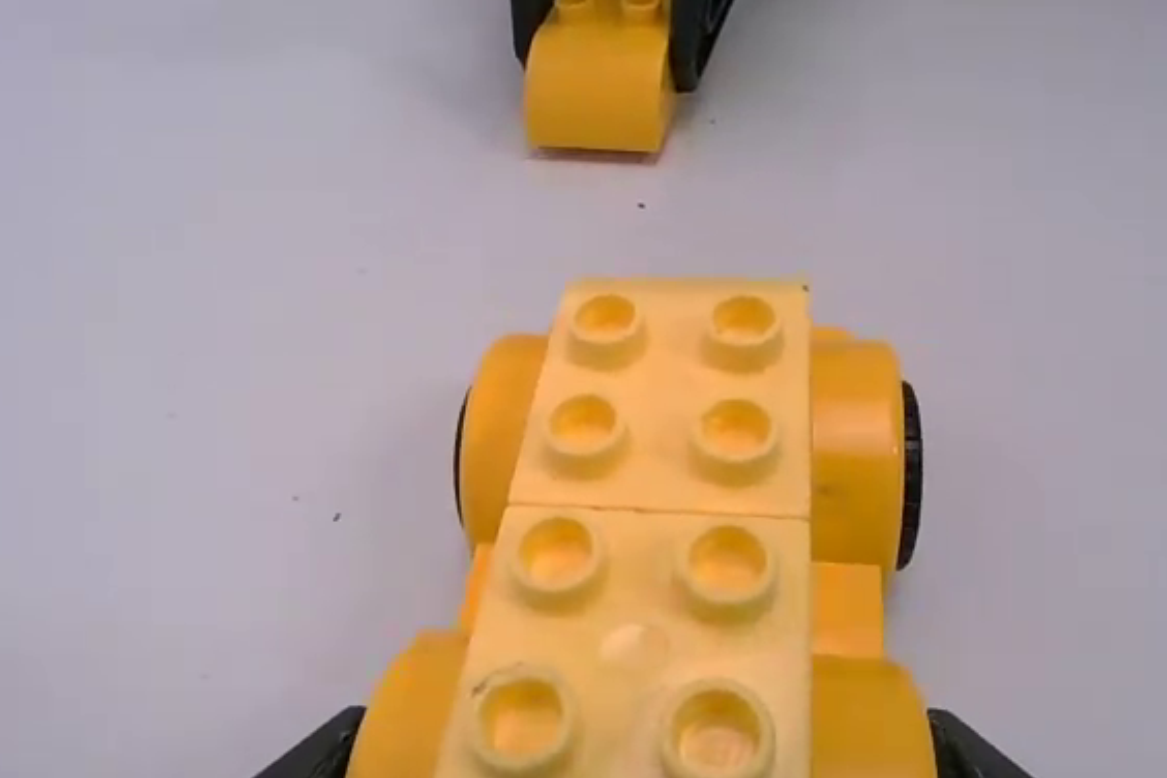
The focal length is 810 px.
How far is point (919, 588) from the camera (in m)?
0.119
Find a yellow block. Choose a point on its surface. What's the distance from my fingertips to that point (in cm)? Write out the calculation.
Where the fingertips would meet: at (636, 756), depth ~ 9.5 cm
Yellow block: at (599, 92), depth ~ 17.9 cm
Forward = object depth - fingertip depth = 17.9 - 9.5 = 8.4 cm
Right of the fingertips ~ -0.8 cm
Down from the fingertips ~ -11.7 cm
Total distance = sqrt(forward**2 + right**2 + down**2) = sqrt(8.4**2 + (-0.8)**2 + (-11.7)**2) = 14.4 cm
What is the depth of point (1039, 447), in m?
0.132
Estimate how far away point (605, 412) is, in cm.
9.2
